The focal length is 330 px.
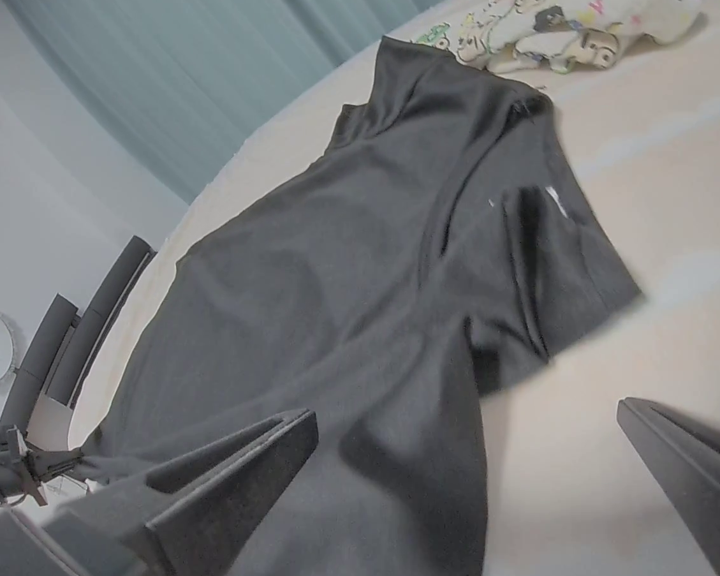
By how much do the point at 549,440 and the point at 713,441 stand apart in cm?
4.5

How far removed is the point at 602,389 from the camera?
0.08 meters

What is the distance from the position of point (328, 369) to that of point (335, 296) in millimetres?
56

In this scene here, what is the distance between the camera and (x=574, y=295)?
9.4 centimetres

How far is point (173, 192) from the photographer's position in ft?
8.08

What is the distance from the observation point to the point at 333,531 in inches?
4.37

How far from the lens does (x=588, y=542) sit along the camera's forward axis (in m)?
0.06

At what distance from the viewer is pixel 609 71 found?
0.14 metres

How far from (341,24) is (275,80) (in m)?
0.48

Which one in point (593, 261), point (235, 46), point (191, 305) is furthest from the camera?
point (235, 46)

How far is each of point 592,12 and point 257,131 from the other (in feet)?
4.99

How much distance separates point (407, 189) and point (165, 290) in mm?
595

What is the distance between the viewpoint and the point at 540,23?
157 millimetres

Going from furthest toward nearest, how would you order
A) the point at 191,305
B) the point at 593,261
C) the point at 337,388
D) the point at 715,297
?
1. the point at 191,305
2. the point at 337,388
3. the point at 593,261
4. the point at 715,297

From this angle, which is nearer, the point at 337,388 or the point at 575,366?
the point at 575,366

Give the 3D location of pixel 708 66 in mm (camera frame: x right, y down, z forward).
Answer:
(178, -119, 86)

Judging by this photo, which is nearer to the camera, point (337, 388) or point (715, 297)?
point (715, 297)

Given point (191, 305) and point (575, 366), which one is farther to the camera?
point (191, 305)

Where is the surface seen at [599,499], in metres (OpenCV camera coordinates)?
(0.057, 0.058, 0.064)

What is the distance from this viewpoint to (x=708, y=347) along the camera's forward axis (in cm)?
5.7

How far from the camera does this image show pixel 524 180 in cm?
14.0

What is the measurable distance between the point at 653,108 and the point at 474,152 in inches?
4.01

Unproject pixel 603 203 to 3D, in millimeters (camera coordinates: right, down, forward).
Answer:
(96, -33, 105)
